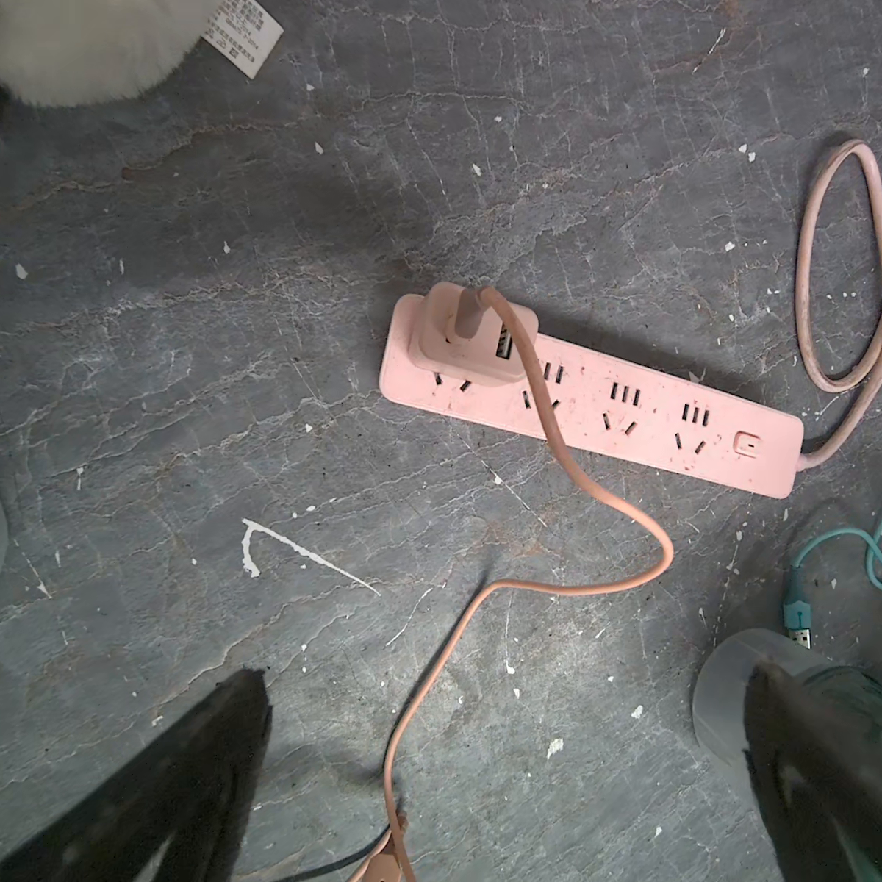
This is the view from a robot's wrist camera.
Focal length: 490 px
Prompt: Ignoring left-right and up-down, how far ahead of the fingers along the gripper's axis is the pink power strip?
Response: 154 mm.

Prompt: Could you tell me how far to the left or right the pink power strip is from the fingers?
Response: Right by 64 mm.

